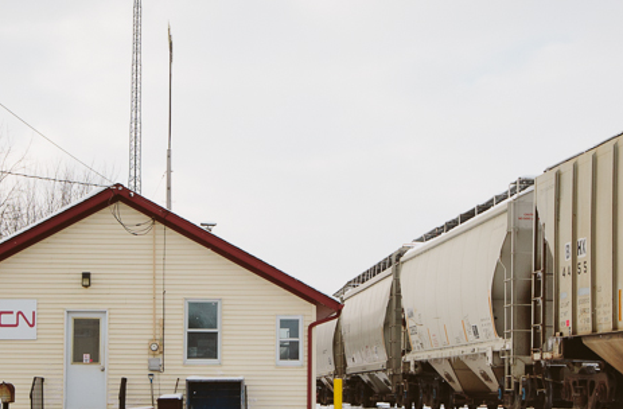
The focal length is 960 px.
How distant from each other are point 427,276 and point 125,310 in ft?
27.8

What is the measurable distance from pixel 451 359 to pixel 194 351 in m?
6.68

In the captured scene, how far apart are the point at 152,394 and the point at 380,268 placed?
43.4 ft

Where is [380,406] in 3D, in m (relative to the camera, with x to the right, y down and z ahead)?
(2.76, 8.16, 38.37)

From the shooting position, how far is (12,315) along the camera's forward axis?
19.8m

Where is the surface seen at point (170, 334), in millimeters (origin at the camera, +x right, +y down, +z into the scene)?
(-2937, 2711, 20025)

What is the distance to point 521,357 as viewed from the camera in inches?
756

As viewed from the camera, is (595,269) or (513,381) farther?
(513,381)

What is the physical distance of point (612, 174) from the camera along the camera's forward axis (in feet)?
51.8

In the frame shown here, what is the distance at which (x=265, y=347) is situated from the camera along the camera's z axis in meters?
20.2

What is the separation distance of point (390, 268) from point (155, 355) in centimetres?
1118

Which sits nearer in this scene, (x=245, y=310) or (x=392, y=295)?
(x=245, y=310)

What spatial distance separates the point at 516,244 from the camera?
19.5 meters

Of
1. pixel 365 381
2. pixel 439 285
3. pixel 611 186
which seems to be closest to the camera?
pixel 611 186

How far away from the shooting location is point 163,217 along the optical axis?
66.2 ft

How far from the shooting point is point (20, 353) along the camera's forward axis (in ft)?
64.9

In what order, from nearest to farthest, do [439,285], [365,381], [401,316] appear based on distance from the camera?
[439,285], [401,316], [365,381]

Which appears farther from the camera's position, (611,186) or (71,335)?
(71,335)

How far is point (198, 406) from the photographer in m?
19.0

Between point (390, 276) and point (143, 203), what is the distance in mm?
10707

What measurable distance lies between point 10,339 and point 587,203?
11.7 m

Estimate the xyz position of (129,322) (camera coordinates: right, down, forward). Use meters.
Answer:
(-3.76, 2.45, 19.99)

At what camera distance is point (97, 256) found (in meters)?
20.2
